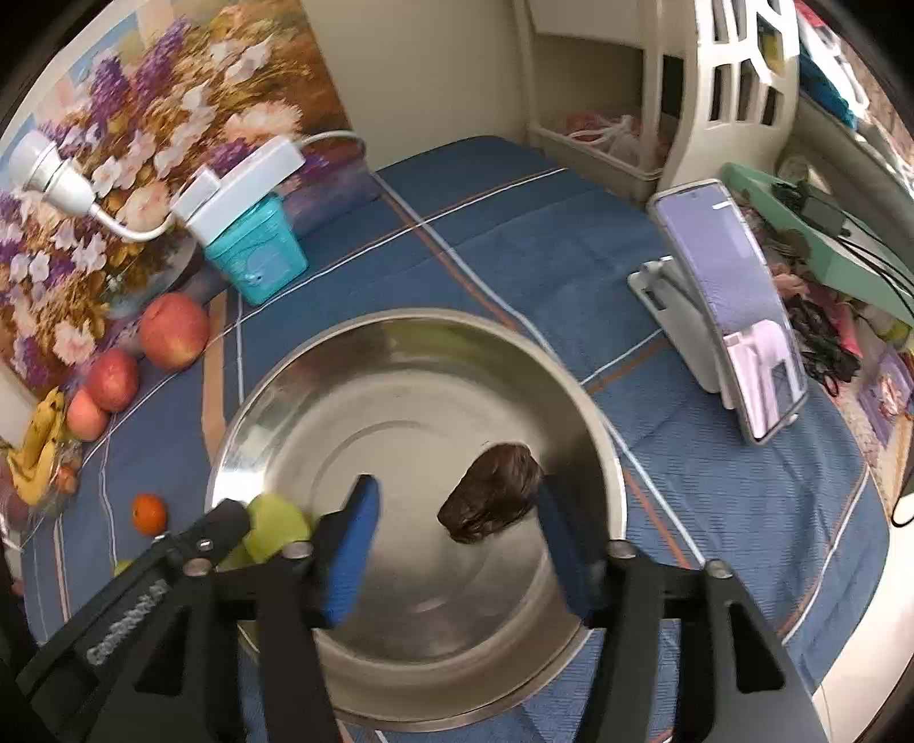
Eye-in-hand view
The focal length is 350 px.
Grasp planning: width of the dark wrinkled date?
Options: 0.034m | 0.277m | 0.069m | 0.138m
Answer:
0.034m
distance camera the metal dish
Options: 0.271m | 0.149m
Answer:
0.149m
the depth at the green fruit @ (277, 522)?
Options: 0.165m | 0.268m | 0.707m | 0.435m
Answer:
0.165m
